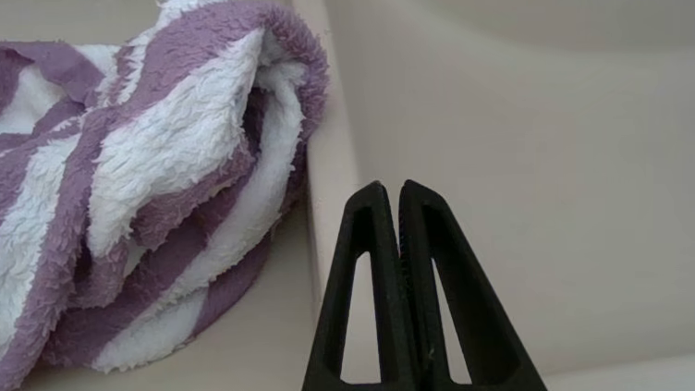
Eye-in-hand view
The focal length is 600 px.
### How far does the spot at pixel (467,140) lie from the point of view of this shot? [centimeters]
35.3cm

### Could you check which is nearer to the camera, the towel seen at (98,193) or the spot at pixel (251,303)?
the towel seen at (98,193)

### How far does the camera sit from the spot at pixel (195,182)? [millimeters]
157mm

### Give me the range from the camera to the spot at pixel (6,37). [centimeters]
38.3cm

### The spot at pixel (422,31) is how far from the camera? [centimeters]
40.8cm

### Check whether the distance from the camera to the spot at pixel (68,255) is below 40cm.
yes

